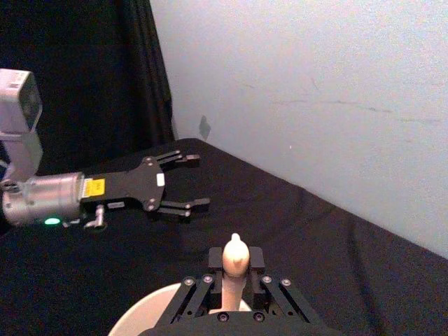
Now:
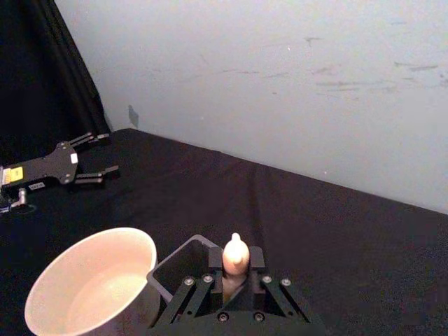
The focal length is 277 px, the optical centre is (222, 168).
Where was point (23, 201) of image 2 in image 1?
[100, 223]
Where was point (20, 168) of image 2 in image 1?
[102, 181]
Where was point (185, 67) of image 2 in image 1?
[286, 89]
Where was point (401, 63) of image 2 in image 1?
out of view
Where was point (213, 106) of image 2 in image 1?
[311, 138]
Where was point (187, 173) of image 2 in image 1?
[268, 209]
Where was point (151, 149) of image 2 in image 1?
[222, 169]
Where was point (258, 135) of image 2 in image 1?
[365, 182]
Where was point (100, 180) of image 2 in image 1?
[188, 213]
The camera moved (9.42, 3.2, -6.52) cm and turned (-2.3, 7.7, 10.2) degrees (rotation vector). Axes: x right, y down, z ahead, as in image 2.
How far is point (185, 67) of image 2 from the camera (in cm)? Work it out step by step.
Match in image 1: (286, 89)
Lens distortion: small
Without the rotation = (286, 89) rotated by (2.3, -7.7, -10.2) degrees = (233, 72)
Shift in x = 233 − 185 = 48 px
Pixels from centre = 233 − 222 = 11 px
Depth = (focal length × move right − pixels from centre × move ahead) / shift = (277 × 9.42 − 11 × (-6.52)) / 48 = (2609.34 − (-71.72)) / 48 = 2681.06 / 48 = 55.9 cm
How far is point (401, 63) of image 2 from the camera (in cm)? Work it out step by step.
Match in image 1: out of view, so can't triangulate
Estimated depth ≈ 30.5 cm
